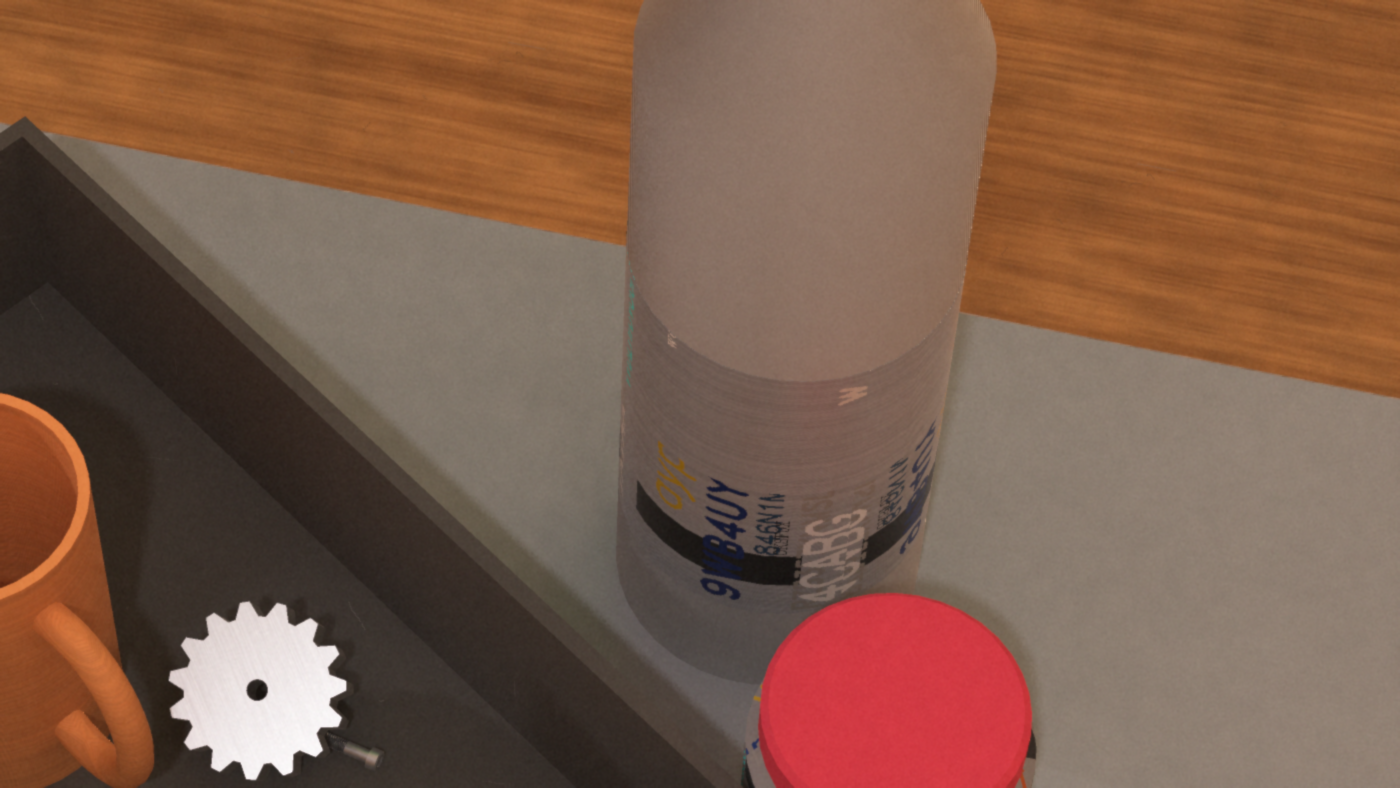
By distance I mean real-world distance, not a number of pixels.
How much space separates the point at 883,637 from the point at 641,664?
12.2 cm

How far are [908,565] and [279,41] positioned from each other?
1282 mm

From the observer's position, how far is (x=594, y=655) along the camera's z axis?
1.039 meters

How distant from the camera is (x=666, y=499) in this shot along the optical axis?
3.492 ft

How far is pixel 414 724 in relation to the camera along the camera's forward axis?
1108 mm

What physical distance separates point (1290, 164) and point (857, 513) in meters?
1.298

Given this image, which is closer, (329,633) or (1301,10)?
(329,633)

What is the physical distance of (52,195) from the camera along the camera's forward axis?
113.8cm

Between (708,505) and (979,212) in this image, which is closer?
(708,505)

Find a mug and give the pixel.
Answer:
(58, 619)

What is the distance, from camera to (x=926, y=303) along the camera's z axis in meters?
0.987

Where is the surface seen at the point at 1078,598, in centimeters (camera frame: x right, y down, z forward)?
(10.9, 5.9, 114.2)

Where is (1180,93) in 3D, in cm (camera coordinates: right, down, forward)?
(28.3, -17.7, 233.1)

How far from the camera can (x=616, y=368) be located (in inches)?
46.49

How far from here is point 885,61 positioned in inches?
36.08

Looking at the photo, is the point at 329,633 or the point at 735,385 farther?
the point at 329,633

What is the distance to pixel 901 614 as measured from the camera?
3.365ft

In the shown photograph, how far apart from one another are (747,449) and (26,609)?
7.49 inches
